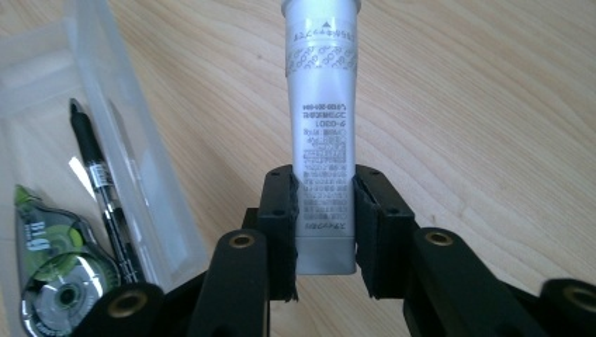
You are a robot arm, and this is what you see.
Input: How far is the surface at <42, 186> from me, looking through this camera? A rough figure will do.
Output: The depth is 197 millimeters.
Input: Let me know the depth of the white glue stick at <322, 141>. A rough figure will do.
Output: About 91 millimeters from the camera.
Input: Looking at this photo, what's the depth of the surface at <146, 23>? A rough figure will do.
Output: Approximately 238 millimeters.
Input: What depth would a depth sensor at the camera report for the green correction tape at <54, 270>? A rough figure will do.
Output: The camera is 166 millimeters from the green correction tape at <54, 270>.
Input: Along the viewing direction, how far away is the black pen at <99, 190>? A rough figure will do.
Output: It's 187 millimeters away.
Input: Which one is deeper in the image, the surface at <61, 242> or the surface at <302, 141>?
Output: The surface at <61, 242> is the more distant one.
